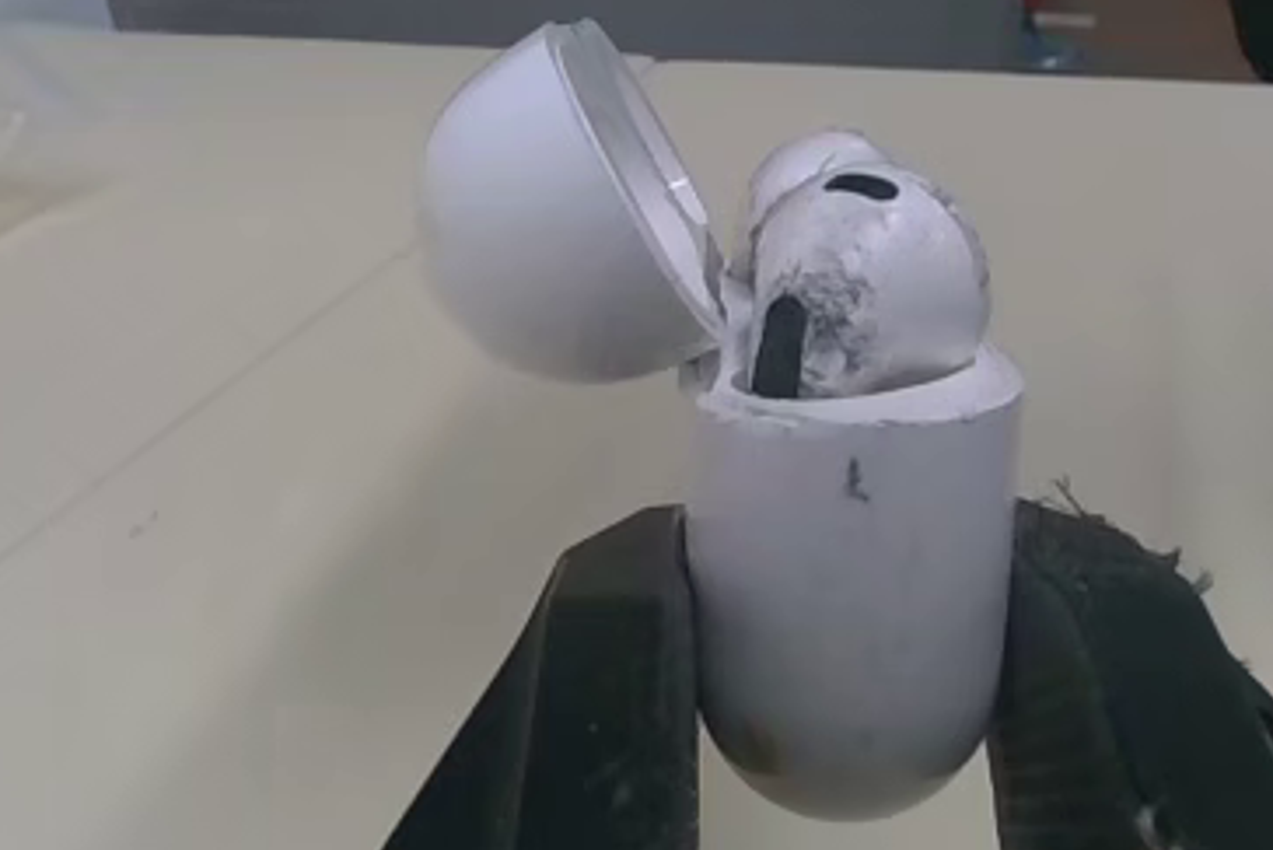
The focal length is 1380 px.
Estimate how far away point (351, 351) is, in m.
0.39
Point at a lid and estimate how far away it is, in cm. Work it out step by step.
Location: (564, 218)
Endpoints: (482, 70), (635, 377)
Apparent size = √((635 − 482)² + (377 − 70)²) = 343 px
True size ≈ 2.1 cm
Distance from the camera = focal length × true size / apparent size = 1380 × 2.1 / 343 = 8.4 cm
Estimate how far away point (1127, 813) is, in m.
0.07
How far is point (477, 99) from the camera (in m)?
0.09
